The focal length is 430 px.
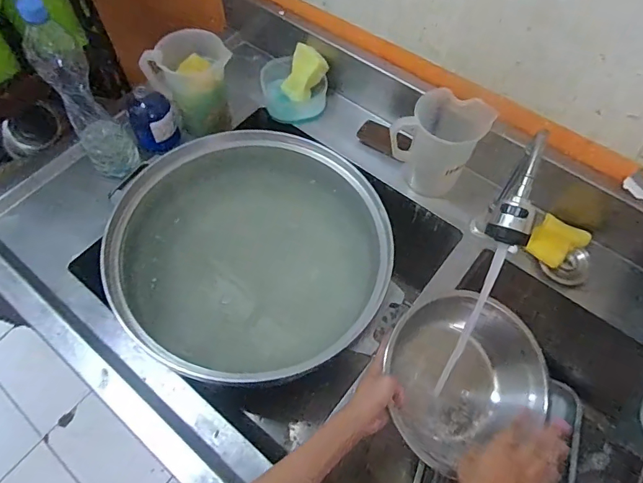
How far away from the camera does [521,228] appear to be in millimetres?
503

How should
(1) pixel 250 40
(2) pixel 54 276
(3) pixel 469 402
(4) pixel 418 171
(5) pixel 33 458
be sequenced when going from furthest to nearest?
(5) pixel 33 458 → (1) pixel 250 40 → (4) pixel 418 171 → (2) pixel 54 276 → (3) pixel 469 402

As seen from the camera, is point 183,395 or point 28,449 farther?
point 28,449

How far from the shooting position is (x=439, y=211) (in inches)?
32.28

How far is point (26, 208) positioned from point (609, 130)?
983 mm

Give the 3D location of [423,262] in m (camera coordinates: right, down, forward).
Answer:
(0.190, 0.040, 0.818)

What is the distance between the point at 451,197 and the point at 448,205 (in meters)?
0.02

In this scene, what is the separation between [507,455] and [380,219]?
0.40 m

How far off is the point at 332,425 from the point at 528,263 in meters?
0.46

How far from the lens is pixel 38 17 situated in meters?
0.56

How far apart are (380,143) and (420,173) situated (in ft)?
0.37

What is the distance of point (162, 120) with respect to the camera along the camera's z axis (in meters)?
0.82

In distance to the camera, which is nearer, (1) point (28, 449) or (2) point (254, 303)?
(2) point (254, 303)

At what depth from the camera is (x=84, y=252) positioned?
744 mm

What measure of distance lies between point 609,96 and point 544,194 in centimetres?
19.2

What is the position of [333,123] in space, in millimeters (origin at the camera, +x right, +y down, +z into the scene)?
(24, -246, 905)

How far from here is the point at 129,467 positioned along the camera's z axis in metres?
1.28

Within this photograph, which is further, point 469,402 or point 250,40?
point 250,40

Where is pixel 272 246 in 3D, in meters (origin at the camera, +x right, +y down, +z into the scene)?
(-0.095, 0.010, 0.840)

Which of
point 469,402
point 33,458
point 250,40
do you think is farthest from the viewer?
point 33,458

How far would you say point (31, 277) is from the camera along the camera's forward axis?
0.68 meters

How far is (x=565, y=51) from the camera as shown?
61.2 cm

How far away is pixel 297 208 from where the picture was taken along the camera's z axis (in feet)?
2.75
